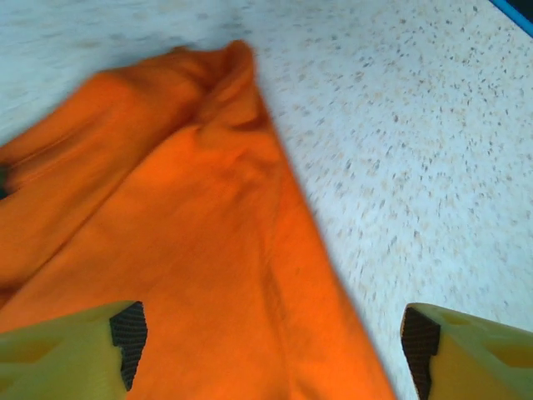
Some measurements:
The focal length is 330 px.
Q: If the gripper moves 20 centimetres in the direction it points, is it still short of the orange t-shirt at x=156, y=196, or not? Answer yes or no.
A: no
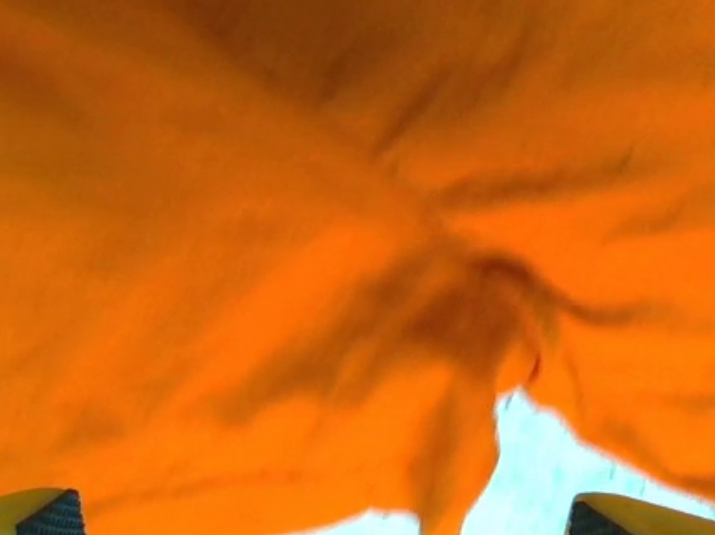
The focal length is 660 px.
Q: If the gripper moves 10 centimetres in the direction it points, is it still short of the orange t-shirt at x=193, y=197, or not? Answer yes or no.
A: no
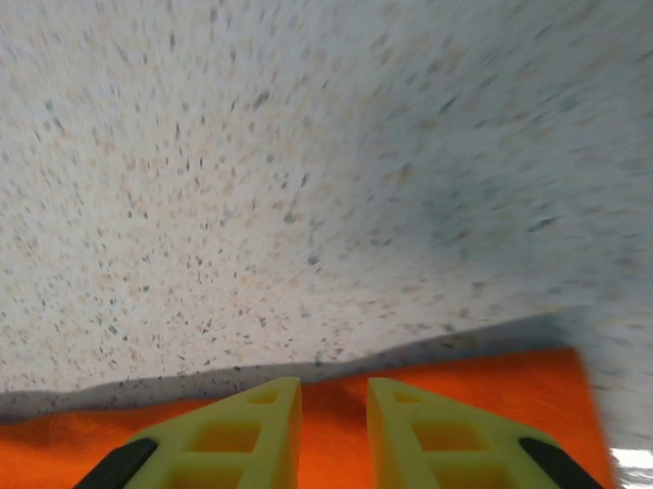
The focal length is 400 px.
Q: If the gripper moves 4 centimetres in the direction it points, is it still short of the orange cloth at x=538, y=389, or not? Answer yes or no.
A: no
